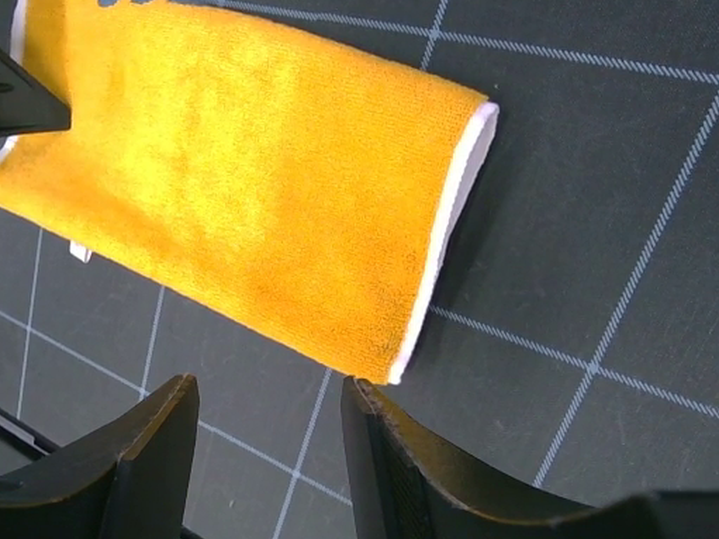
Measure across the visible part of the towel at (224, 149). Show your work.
Actual span ~ 13.0 cm
Endpoints: (173, 288), (272, 22)
Span in pixels = sqrt((272 - 173)**2 + (288 - 22)**2) = 284 px
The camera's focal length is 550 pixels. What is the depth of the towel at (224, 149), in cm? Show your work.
Distance from the camera = focal length * actual span / span in pixels = 550 * 13.0 / 284 = 25.2 cm
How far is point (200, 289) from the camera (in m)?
0.267
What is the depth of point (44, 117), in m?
0.295
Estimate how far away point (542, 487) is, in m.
0.234
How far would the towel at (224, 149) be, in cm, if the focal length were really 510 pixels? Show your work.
Distance from the camera = focal length * actual span / span in pixels = 510 * 13.0 / 284 = 23.3 cm
